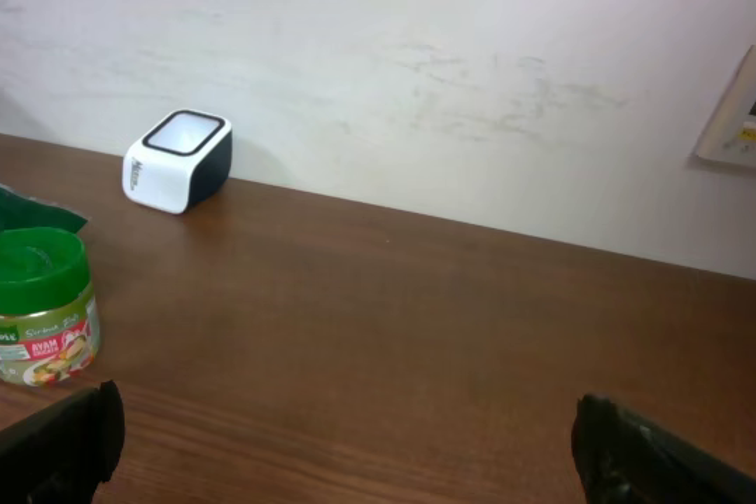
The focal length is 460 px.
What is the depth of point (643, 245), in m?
0.605
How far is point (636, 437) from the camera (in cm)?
7.4
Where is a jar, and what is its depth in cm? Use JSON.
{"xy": [28, 305], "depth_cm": 26.2}
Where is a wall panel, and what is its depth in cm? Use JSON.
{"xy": [749, 105], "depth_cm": 50.5}
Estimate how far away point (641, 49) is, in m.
0.500
